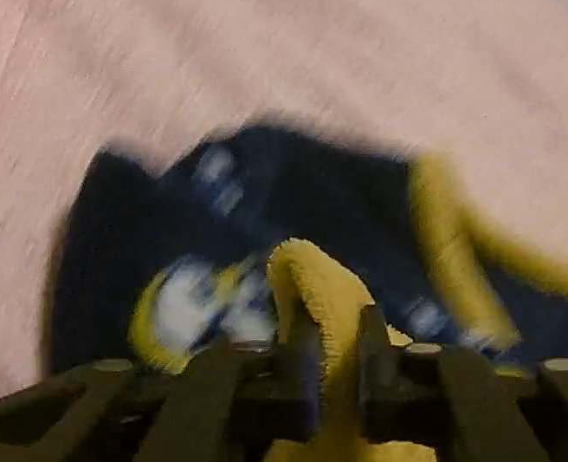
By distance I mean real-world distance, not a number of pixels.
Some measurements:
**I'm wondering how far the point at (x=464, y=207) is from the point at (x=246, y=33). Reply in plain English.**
Roughly 12.3 centimetres.

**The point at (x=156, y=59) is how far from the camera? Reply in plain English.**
It's roughly 23.9 centimetres from the lens.

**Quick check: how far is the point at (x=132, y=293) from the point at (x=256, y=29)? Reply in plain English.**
Around 15.1 centimetres, point to point.

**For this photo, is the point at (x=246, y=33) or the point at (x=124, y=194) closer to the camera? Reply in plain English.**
Pretty sure it's the point at (x=124, y=194).

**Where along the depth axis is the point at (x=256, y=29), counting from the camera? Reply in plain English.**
The camera is 27.9 centimetres from the point at (x=256, y=29).

